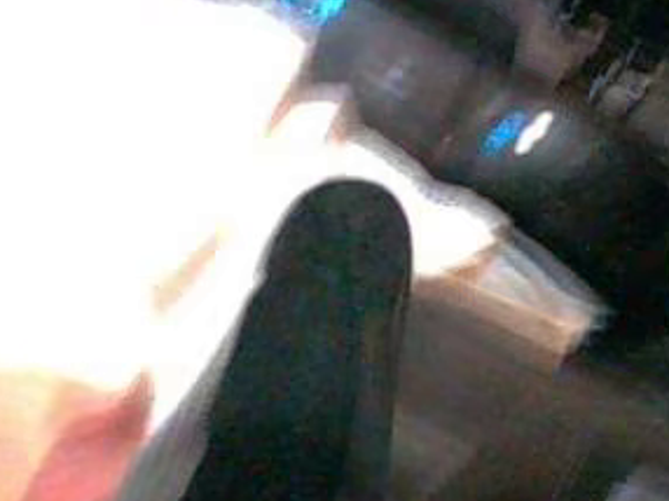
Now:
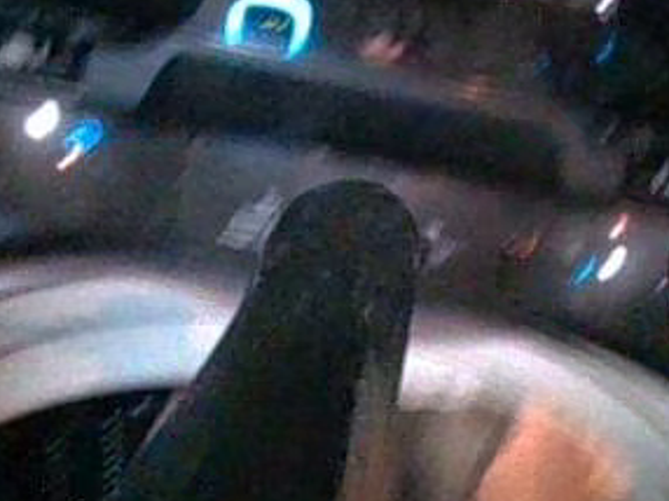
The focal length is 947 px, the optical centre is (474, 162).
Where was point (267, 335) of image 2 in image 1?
on the gripper
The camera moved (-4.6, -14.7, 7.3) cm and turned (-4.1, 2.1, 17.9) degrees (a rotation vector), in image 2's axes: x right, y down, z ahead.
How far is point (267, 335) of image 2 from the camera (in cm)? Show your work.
Match in image 1: it moves with the camera, so can't triangulate
Estimated depth ~ 6.9 cm
